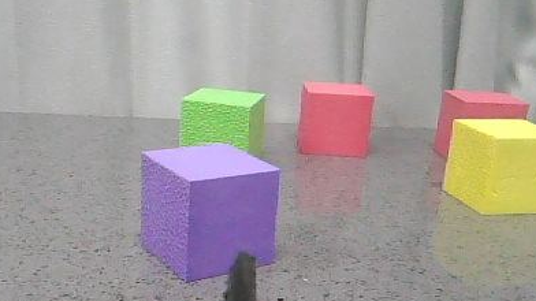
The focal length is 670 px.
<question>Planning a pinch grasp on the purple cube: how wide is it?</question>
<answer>Looks like 3.2 inches.</answer>
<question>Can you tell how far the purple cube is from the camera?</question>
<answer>Roughly 14.1 inches from the viewpoint.</answer>
